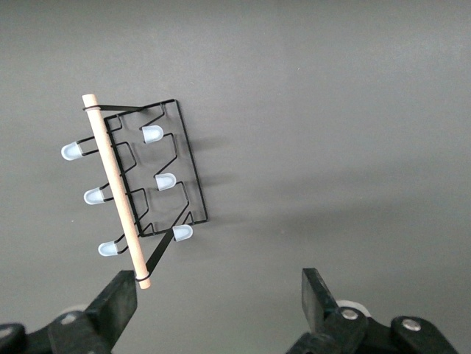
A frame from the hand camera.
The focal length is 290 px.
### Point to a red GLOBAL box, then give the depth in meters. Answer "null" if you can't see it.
null

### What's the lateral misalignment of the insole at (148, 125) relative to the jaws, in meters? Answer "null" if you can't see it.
null

